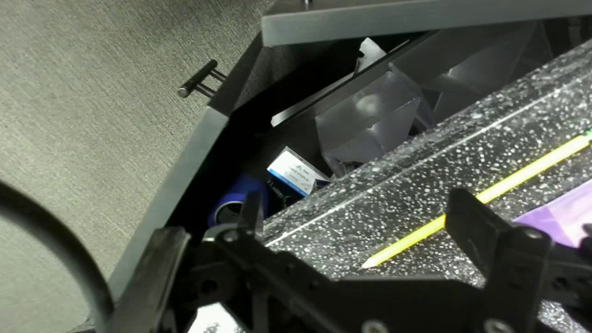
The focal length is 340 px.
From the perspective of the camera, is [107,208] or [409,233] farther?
[107,208]

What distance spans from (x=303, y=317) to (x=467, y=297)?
0.041m

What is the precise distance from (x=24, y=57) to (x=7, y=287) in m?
0.989

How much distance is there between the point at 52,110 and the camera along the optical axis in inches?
41.41

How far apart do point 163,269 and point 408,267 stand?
21.8 centimetres

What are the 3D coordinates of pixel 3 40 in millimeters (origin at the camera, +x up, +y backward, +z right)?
(362, -963, -834)

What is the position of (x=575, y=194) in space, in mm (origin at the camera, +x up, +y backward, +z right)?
(-19, -232, 190)

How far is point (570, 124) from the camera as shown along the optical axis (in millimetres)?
214

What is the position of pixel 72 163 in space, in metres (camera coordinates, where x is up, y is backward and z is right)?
(0.013, -1.136, -0.754)

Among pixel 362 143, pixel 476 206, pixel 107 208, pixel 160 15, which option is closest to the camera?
pixel 476 206

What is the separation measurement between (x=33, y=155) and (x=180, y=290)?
51.39 inches

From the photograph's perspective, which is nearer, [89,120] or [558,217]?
[558,217]

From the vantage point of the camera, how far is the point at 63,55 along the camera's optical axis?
987 millimetres

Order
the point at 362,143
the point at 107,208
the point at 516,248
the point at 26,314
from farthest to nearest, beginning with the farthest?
the point at 26,314
the point at 107,208
the point at 362,143
the point at 516,248

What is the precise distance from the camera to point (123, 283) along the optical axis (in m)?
0.327

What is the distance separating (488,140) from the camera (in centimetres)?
21.9

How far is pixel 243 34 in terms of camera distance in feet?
3.203

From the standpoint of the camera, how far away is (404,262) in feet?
0.866

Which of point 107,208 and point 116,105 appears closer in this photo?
point 116,105

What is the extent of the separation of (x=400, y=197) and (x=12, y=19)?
119.6cm

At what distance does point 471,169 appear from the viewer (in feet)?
0.749

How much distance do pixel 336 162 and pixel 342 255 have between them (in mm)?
273

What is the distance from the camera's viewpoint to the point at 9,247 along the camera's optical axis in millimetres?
1288
